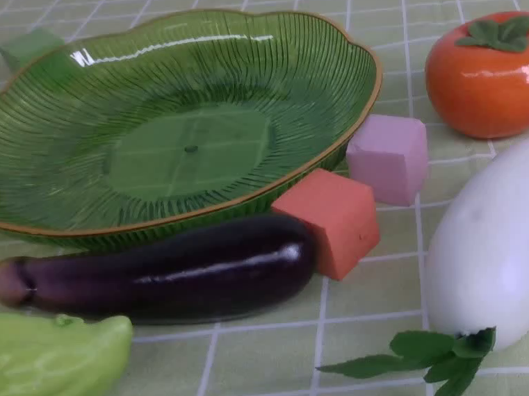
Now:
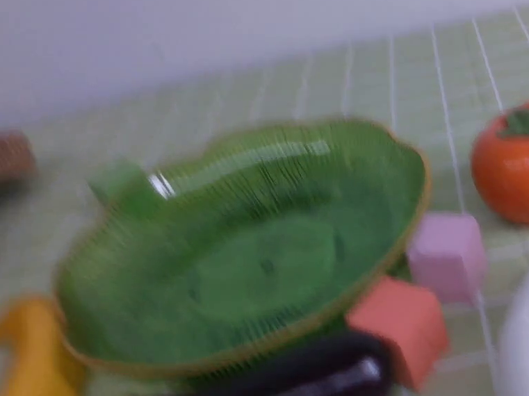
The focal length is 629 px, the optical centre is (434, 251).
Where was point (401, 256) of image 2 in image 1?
[340, 153]
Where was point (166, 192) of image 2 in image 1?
[87, 66]
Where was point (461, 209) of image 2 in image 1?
[409, 116]
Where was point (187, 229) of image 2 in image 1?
[107, 104]
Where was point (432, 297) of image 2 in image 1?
[368, 191]
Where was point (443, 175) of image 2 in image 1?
[395, 81]
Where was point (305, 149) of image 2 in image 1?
[248, 40]
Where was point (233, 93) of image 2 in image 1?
out of view
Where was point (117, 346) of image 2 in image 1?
[14, 211]
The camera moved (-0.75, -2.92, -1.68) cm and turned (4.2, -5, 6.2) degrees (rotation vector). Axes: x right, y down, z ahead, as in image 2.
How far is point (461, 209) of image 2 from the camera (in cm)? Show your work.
Same point in image 1: (409, 116)
Lens distortion: small
Corrected for the turn = (409, 116) rotated by (-4.2, 5, -6.2) degrees = (452, 164)
Parallax in y = 164 - 209 = -45 px
Pixels from centre = 164 - 251 = -87 px
Depth = (focal length * move down - pixels from centre * move ahead) / parallax = (629 * (-2.92) - (-87) * (-1.68)) / (-45) = (-1836.68 - 146.16) / (-45) = -1982.84 / (-45) = 44.1 cm
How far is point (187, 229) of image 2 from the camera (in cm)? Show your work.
Same point in image 1: (107, 104)
Lens distortion: small
Corrected for the turn = (107, 104) rotated by (-4.2, 5, -6.2) degrees = (167, 188)
Parallax in y = 188 - 229 = -41 px
Pixels from centre = 188 - 251 = -63 px
Depth = (focal length * move down - pixels from centre * move ahead) / parallax = (629 * (-2.92) - (-63) * (-1.68)) / (-41) = (-1836.68 - 105.84) / (-41) = -1942.52 / (-41) = 47.4 cm
